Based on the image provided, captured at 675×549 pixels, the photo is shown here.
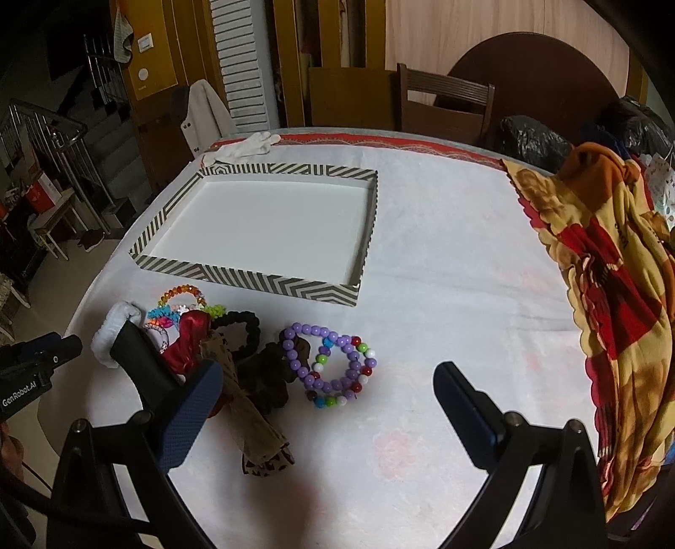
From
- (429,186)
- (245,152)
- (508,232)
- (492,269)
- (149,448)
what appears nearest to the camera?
(149,448)

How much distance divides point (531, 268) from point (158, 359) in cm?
48.9

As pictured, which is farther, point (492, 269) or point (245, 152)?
point (245, 152)

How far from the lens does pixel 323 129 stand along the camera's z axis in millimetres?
568

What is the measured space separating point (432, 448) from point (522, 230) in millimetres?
374

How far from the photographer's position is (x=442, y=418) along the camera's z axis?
0.647 feet

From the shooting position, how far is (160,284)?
29.9cm

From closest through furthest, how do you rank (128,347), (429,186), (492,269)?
1. (128,347)
2. (492,269)
3. (429,186)

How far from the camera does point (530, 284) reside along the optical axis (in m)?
0.274

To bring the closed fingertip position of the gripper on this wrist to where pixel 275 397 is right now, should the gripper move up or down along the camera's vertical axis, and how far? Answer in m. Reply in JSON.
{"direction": "down", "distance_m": 0.057}

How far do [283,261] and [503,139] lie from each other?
0.868m

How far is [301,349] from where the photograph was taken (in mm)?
224

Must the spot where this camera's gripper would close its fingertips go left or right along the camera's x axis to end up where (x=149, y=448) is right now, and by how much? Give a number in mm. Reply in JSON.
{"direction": "left", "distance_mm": 50}

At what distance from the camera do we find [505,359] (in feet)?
0.731

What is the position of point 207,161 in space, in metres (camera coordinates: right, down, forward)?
(-0.266, -0.285, 0.486)

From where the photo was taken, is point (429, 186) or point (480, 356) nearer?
point (480, 356)

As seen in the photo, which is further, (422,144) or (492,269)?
(422,144)

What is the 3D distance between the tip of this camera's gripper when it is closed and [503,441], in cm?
9.2

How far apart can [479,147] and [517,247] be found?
0.760 m

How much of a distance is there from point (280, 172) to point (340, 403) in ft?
1.184

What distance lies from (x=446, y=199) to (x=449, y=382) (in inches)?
14.94

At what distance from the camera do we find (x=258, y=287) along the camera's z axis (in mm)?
277

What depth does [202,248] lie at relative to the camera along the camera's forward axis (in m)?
0.332

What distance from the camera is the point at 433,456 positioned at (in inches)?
6.99

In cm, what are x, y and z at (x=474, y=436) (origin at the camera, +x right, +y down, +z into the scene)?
(4.9, 4.9, 6.5)

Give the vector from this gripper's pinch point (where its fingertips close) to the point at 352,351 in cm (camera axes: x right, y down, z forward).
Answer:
(2.4, 2.2, 10.7)

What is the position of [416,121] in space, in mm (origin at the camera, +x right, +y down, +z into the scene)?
(331, -613, 763)
